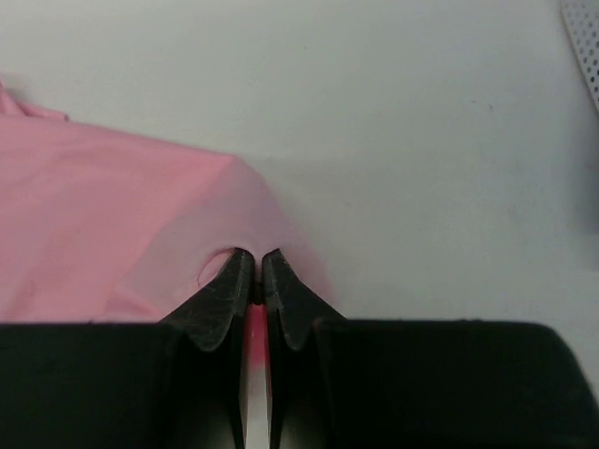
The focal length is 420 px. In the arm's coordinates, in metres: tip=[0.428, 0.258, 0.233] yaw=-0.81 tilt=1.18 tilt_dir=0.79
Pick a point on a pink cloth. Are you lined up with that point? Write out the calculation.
Pink cloth: pixel (77, 221)
Spot straight below the gripper: (269, 296)
Gap right in the image ≈ -0.178 m
Gap up in the image ≈ 0.066 m
Image right, in the arm's axes = (cos(yaw), sin(yaw)) = (cos(-0.81), sin(-0.81)) = (0.689, -0.724)
Image up, in the arm's axes = (-sin(yaw), cos(yaw)) = (0.724, 0.689)
Move = gap right · image right + gap up · image up = -0.178 · (0.689, -0.724) + 0.066 · (0.724, 0.689) = (-0.075, 0.174) m
Goal = tip + move = (0.428, 0.258) + (-0.075, 0.174) = (0.353, 0.432) m
Length of the move = √((-0.075)² + 0.174²) = 0.189 m
Lined up (within 0.02 m)? 0.189 ≥ 0.02, so no
